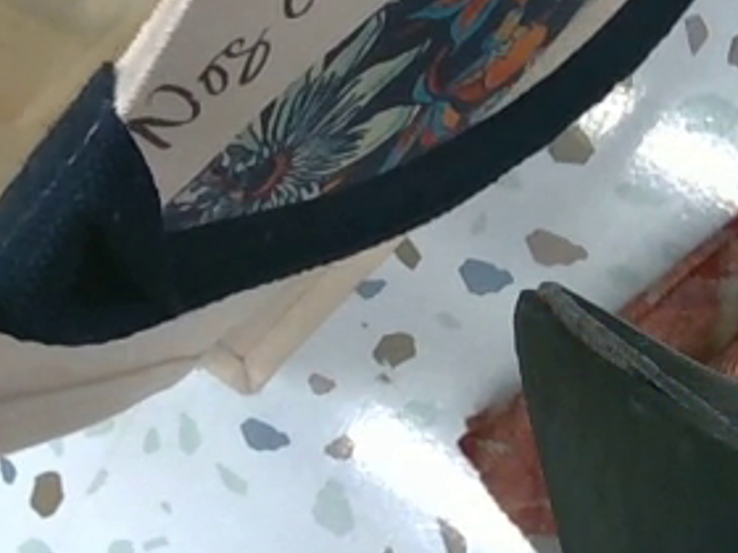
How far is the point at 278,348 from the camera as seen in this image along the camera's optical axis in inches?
15.62

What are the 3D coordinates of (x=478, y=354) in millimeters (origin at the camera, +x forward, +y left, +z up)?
(383, -38, -27)

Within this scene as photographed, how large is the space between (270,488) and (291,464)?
13 millimetres

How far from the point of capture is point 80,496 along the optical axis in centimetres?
41.9

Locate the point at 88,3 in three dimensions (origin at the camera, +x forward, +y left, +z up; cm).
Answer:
(37.4, 10.5, 10.2)

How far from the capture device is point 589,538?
4.85 inches

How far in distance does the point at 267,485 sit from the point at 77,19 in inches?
7.53

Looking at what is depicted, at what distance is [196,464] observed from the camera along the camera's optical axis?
40.7cm

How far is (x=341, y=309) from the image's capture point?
39.4cm

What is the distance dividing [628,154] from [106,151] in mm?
269

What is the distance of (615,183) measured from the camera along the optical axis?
37.2 cm

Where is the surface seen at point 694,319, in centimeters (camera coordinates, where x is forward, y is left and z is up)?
(34.7, -10.3, -1.3)

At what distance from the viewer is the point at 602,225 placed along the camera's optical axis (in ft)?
1.224

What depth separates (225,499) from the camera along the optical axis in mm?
405

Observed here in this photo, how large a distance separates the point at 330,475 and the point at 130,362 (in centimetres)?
14.5

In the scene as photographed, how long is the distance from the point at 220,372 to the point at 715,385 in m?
0.308

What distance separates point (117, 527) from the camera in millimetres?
415

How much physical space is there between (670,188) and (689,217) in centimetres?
1.2
